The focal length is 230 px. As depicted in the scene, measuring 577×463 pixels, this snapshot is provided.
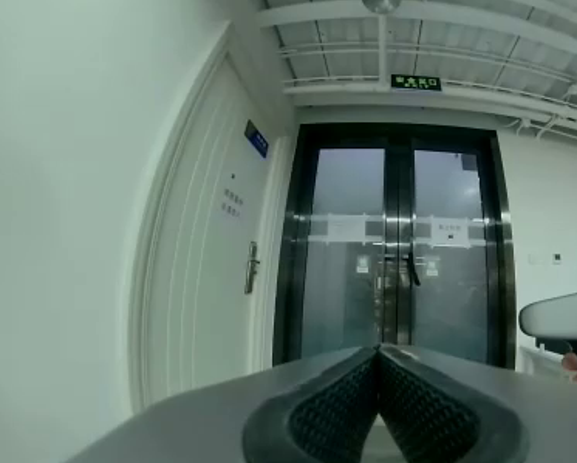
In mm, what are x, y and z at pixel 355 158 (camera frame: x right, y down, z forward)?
(571, -666, 2008)

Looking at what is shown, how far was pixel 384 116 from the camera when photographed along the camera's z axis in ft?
6.222

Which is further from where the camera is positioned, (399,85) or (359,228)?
(359,228)

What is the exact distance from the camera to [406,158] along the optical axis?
1.815 m

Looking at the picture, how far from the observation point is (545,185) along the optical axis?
120.1 centimetres

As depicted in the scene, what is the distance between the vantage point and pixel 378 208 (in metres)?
1.820

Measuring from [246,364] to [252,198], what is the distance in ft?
3.532

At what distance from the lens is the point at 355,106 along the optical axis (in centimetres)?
202.7

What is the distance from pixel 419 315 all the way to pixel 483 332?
554 mm

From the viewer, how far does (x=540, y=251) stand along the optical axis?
1131 mm

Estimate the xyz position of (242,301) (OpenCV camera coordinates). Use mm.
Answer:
(-298, 426, 1487)

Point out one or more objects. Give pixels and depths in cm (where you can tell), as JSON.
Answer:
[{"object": "handle", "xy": [251, 270], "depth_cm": 158.6}, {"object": "glass doors", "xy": [395, 256]}]

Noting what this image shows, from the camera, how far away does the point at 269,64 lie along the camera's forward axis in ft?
4.957

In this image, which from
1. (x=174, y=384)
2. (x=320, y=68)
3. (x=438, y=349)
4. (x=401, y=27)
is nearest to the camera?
(x=174, y=384)

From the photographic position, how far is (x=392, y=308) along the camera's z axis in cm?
158.9

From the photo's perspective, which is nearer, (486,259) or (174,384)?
(174,384)

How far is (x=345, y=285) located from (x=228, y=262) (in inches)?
36.01

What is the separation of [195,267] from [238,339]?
0.587 metres
